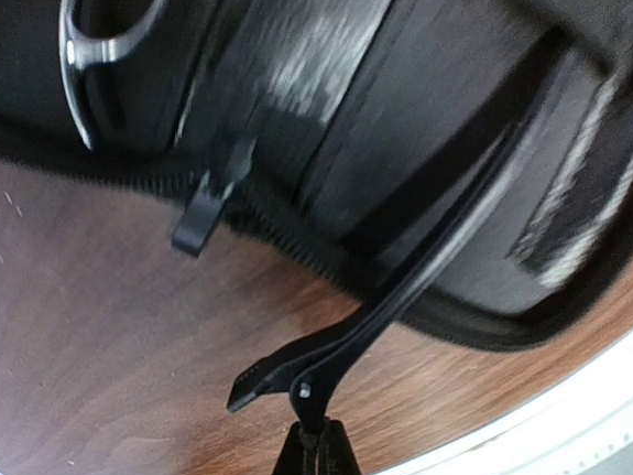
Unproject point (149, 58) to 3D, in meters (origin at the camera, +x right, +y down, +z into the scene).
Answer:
(-0.036, -0.039, 0.068)

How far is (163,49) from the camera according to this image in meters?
0.067

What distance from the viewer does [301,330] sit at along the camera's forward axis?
11.1 centimetres

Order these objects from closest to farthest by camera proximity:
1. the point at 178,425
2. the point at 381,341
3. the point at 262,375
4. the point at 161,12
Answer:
the point at 161,12, the point at 262,375, the point at 381,341, the point at 178,425

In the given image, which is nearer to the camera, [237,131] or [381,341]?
[237,131]

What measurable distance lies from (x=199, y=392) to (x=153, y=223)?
7.2 cm

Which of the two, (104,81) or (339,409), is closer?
(104,81)

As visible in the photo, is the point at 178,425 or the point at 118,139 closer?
the point at 118,139

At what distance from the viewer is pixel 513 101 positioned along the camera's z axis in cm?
7.1

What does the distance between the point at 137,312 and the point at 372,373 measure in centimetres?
8.2

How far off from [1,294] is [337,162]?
5.54 inches

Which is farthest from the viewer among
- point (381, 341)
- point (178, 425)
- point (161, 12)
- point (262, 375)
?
point (178, 425)

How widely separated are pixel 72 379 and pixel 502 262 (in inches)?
6.86

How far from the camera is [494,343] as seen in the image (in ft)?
0.301

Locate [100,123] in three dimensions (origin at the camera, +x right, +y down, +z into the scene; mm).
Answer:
(-49, -26, 73)

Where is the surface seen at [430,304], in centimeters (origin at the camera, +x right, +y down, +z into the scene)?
(3.0, 1.7, 9.2)

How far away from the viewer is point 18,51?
0.063 metres

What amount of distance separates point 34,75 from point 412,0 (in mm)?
89

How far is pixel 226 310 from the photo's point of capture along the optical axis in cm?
10.8

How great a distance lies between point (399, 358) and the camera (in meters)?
0.117

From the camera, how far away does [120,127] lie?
75 mm

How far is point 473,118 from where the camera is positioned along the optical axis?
0.074 metres

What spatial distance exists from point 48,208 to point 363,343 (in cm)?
9.8
